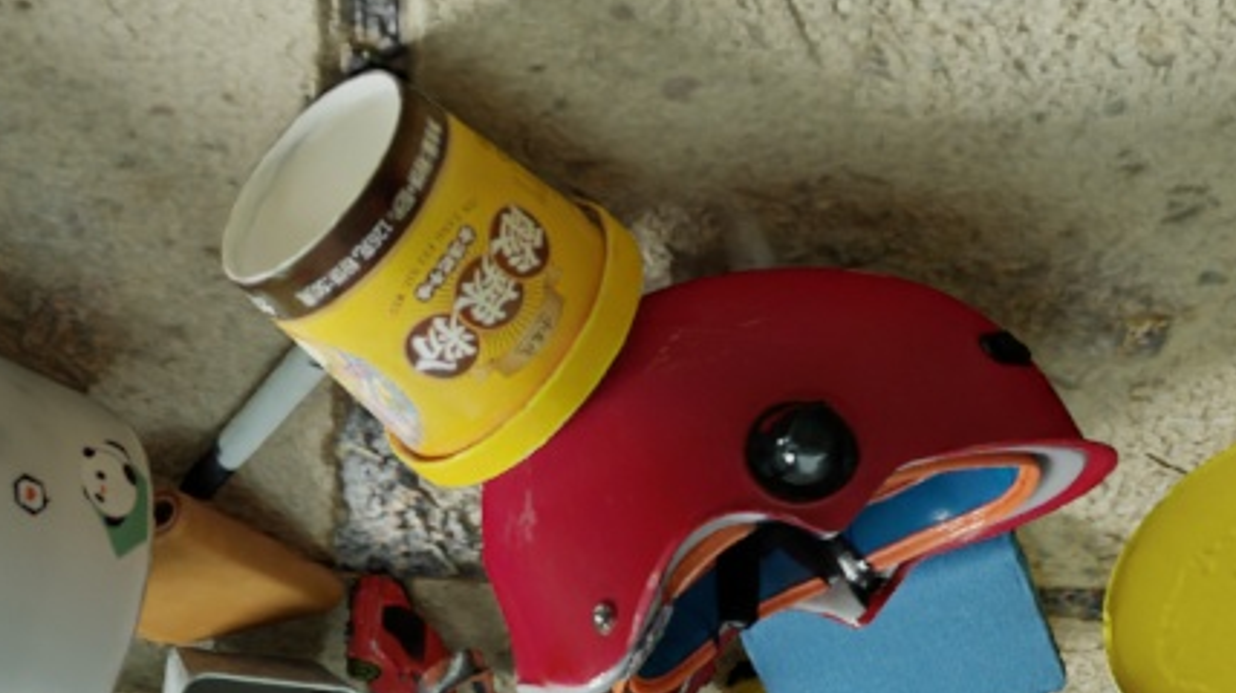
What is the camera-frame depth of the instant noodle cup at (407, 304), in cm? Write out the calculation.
Edge pixels: (287, 127), (576, 413)
Physical size across the view ≈ 14.7 cm
Apparent size = √((576 - 287)² + (413 - 127)²) = 407 px
Focal length ≈ 2650 px
Depth = focal length · physical size / apparent size = 2650 · 14.7 / 407 = 95.7 cm
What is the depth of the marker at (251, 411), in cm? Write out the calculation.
Edge pixels: (311, 356), (194, 498)
Physical size across the view ≈ 7.7 cm
Apparent size = √((311 - 194)² + (498 - 356)²) = 184 px
Depth = focal length · physical size / apparent size = 2650 · 7.7 / 184 = 110.9 cm
